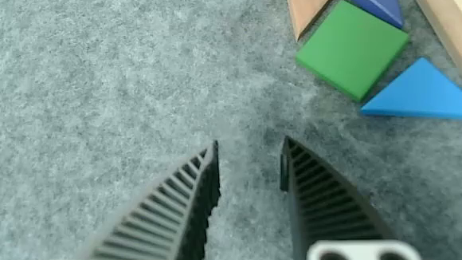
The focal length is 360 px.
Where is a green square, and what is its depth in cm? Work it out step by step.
Location: (352, 48)
Endpoints: (318, 25), (386, 70)
Size in pixels = √((386 - 318)² + (70 - 25)²) = 82 px
True size ≈ 3.3 cm
Distance = focal length · true size / size in pixels = 360 · 3.3 / 82 = 14.5 cm
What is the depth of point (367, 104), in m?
0.139
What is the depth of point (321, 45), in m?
0.151
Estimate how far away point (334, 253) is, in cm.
7.6
